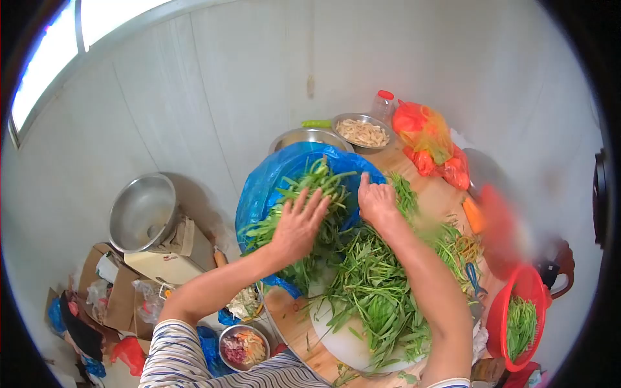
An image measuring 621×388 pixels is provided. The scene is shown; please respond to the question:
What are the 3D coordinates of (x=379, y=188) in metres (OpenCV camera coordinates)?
(0.162, -0.020, 0.406)

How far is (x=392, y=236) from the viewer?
33.3 centimetres

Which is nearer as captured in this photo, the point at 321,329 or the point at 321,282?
the point at 321,329

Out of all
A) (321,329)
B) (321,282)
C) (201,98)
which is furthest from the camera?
(201,98)

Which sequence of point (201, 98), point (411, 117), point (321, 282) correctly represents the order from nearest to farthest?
1. point (321, 282)
2. point (201, 98)
3. point (411, 117)

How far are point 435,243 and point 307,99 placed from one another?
0.83 metres

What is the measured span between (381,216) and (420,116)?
770 millimetres

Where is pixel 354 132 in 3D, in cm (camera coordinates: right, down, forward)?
(21.6, -28.5, 80.9)

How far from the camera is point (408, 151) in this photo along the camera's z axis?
78.5 cm

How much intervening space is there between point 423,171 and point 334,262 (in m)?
0.55

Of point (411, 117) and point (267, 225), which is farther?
point (411, 117)

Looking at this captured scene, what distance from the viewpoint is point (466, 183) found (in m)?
0.66

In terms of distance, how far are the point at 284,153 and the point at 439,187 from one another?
0.64 meters

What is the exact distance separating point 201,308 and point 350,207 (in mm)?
458

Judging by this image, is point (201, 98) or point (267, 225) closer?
point (267, 225)

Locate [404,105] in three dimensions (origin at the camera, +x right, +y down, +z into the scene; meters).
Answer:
(0.540, -0.496, 0.888)

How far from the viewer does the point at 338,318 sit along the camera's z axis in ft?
1.29

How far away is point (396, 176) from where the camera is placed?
2.276ft

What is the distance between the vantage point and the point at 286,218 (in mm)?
427

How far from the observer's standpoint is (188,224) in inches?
29.79

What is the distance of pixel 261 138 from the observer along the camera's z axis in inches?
37.77

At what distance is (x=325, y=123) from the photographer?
0.90 m

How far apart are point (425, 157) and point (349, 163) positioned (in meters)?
0.45
